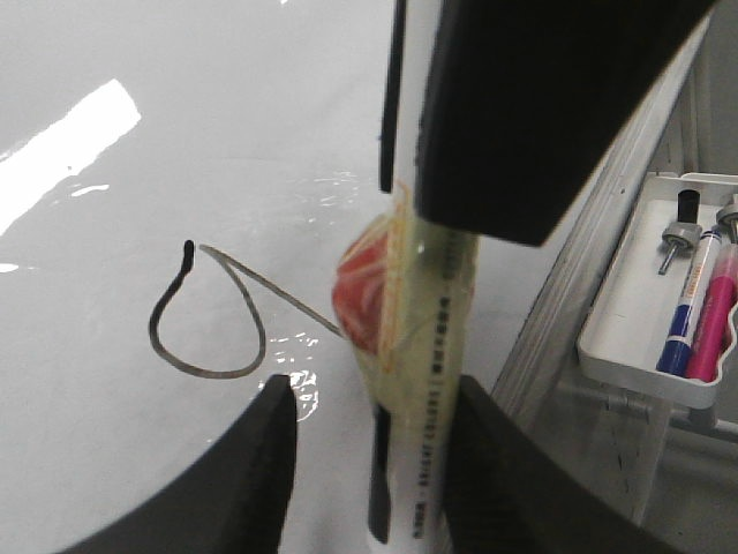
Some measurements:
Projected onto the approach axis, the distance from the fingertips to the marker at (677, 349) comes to 24.1 cm.
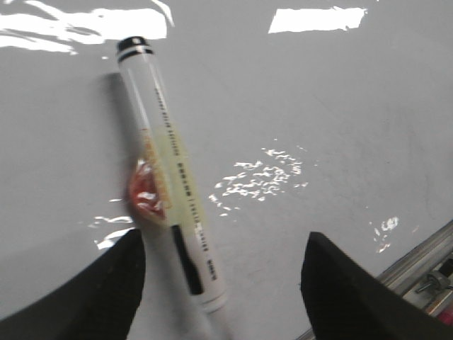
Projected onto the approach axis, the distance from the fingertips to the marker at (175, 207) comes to 3.5 cm.
